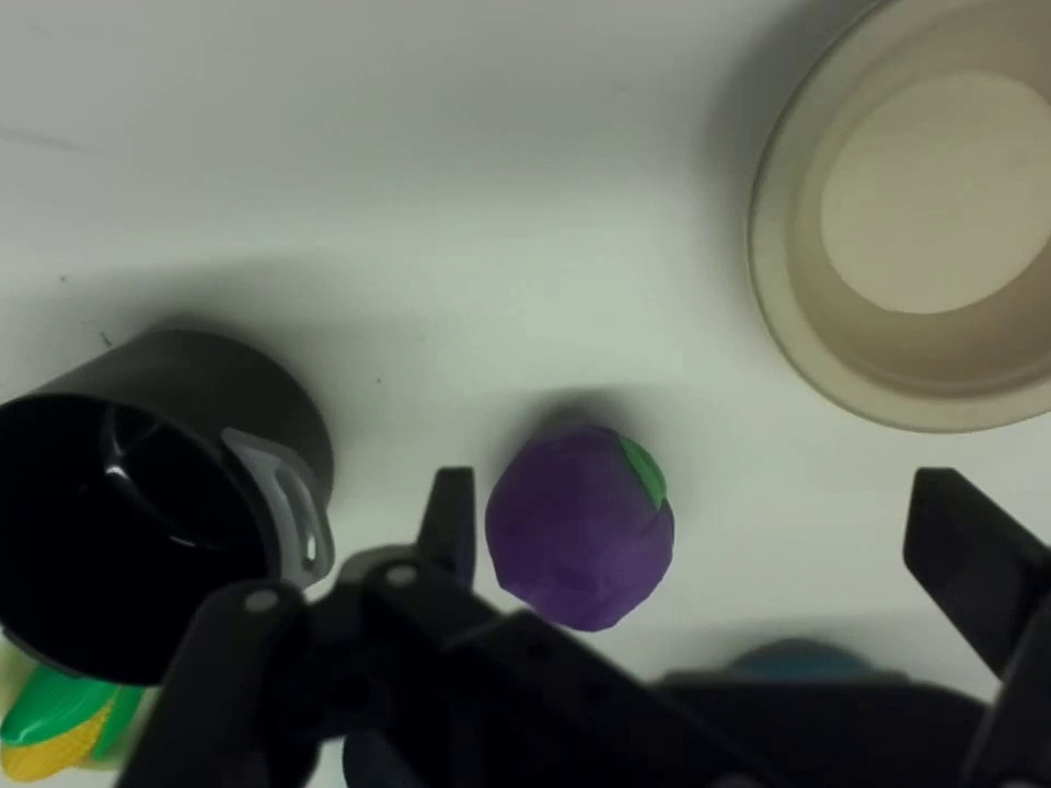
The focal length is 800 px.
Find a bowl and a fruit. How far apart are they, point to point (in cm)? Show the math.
Bowl: pixel (946, 198), depth ≈ 30.0 cm
Fruit: pixel (579, 530), depth ≈ 27.7 cm
Gap across the image ≈ 18.3 cm
Depth gap = 30.0 - 27.7 = 2.3 cm
Distance = √(gap across the image² + depth gap²) = √(18.3² + 2.3²) = 18.4 cm
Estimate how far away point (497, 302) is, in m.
0.32
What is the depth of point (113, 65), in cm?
29.0
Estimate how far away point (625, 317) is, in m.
0.32
